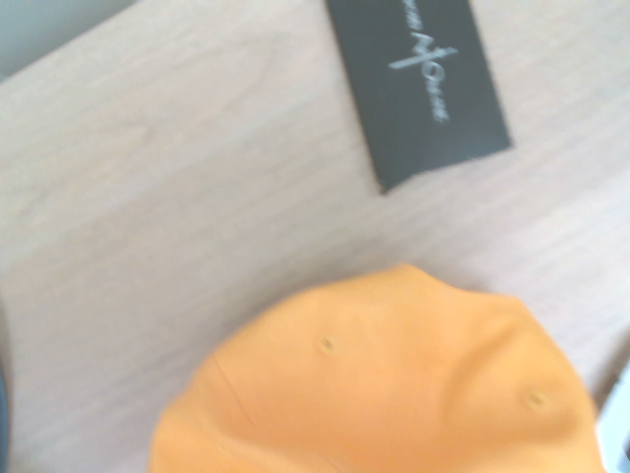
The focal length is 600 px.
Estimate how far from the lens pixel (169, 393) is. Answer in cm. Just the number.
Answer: 26.4
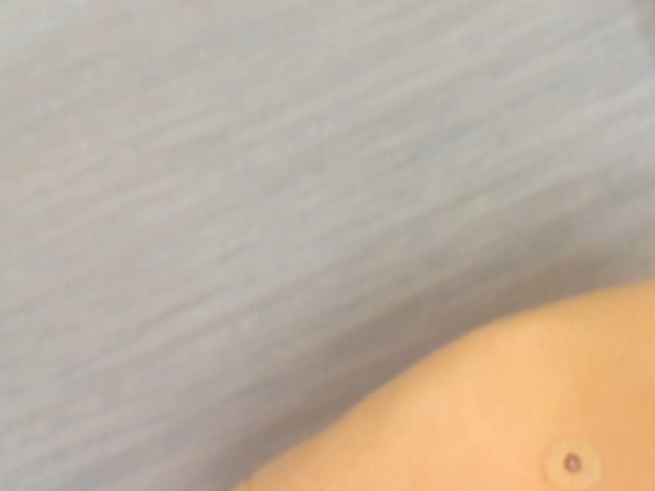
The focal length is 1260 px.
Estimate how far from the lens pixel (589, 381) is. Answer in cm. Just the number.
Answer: 16.9
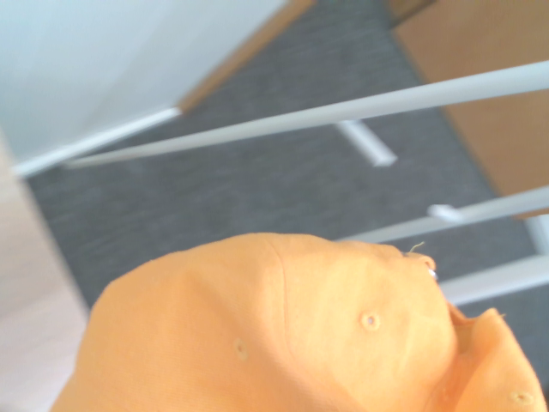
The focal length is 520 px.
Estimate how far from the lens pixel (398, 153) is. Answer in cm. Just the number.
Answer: 179.5
